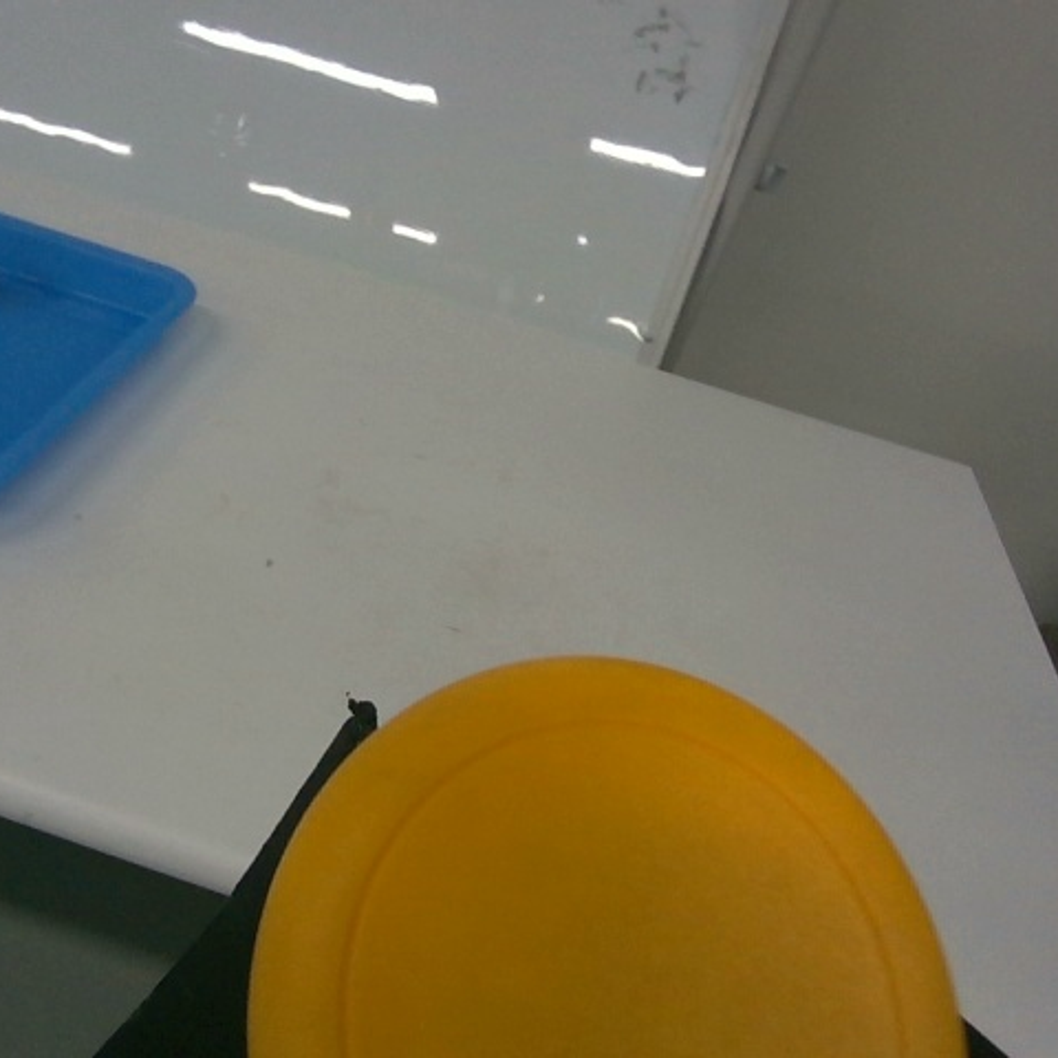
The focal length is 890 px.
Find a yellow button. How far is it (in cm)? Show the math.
Pixel: (607, 871)
Edges: (285, 857), (900, 857)
Apparent span = 900 - 285 = 615 px
Physical span: about 5.0 cm
Distance = focal length * physical span / apparent span = 890 * 5.0 / 615 = 7.2 cm
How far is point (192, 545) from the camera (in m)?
0.46
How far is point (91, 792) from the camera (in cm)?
34.9
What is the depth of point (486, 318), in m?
0.69
